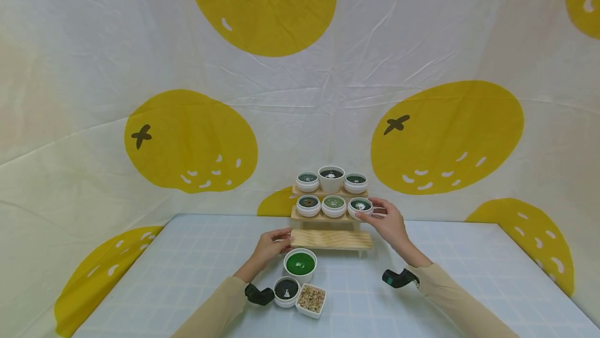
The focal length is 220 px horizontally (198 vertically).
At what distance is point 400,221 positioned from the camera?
0.485 metres

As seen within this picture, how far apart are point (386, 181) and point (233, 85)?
18.32 inches

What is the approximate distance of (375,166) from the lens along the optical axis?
0.586 metres

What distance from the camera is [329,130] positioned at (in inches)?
21.32

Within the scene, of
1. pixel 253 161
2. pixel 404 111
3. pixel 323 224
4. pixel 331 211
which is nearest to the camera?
pixel 404 111

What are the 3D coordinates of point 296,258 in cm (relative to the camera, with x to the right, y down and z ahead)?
(-0.9, 23.8, 53.3)

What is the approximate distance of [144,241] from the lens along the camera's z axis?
616 millimetres

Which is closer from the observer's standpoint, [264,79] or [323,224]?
[264,79]

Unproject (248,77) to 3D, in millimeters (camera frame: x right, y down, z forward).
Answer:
(-111, -218, 474)

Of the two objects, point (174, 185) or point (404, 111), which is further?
point (174, 185)

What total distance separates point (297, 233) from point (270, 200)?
0.157 meters

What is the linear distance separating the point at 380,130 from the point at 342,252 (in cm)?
36.4

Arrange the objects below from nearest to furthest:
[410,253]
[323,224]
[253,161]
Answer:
[410,253] → [253,161] → [323,224]

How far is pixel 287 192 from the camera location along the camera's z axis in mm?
666

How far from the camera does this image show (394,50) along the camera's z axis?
42.9cm

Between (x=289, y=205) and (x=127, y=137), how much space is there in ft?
1.489

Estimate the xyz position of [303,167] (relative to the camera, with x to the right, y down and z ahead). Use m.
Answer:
(0.010, -0.005, 0.608)

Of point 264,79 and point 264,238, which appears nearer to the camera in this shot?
point 264,79

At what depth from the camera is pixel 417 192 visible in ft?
2.038

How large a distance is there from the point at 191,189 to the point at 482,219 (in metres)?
0.860

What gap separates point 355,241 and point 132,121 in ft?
1.991

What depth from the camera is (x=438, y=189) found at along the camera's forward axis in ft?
2.006

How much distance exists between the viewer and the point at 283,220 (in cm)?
70.8
